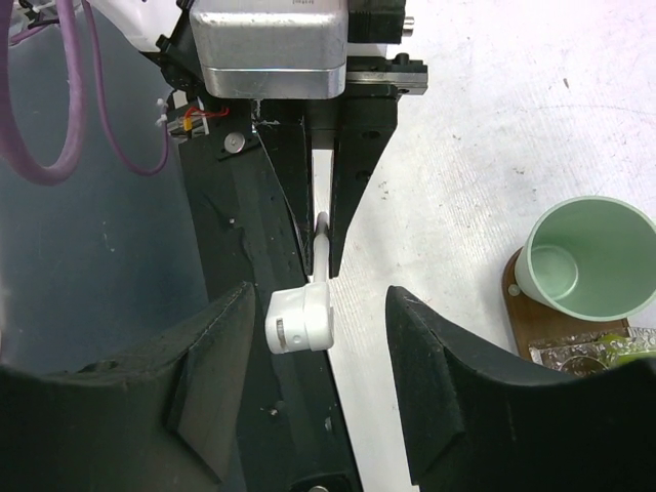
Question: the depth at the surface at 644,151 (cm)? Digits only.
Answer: 41.4

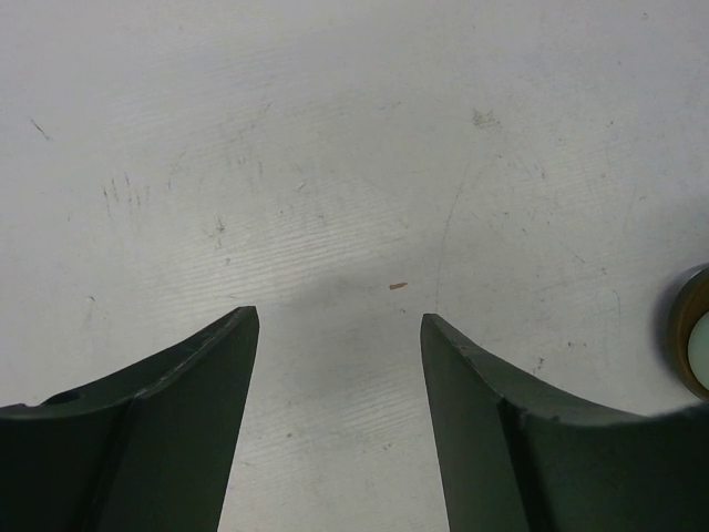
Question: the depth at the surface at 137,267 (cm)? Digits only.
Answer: 28.6

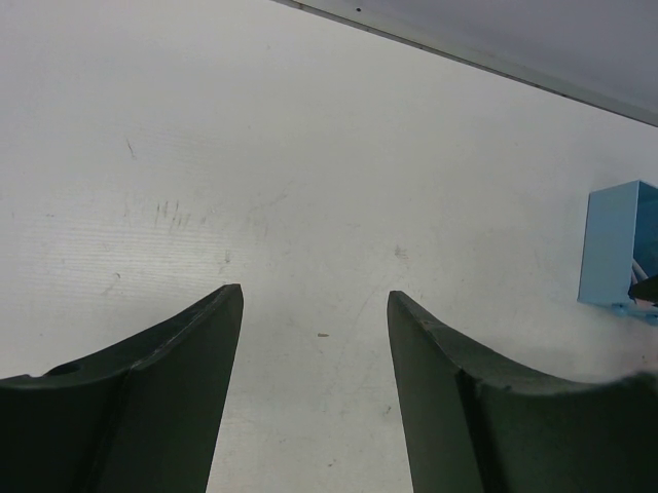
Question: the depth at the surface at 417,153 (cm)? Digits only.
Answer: 48.6

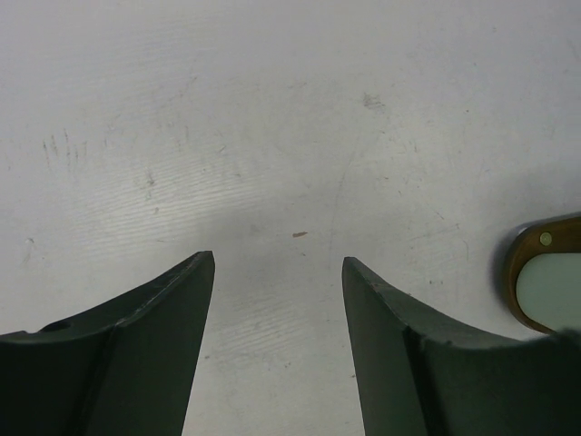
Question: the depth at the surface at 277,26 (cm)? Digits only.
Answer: 29.0

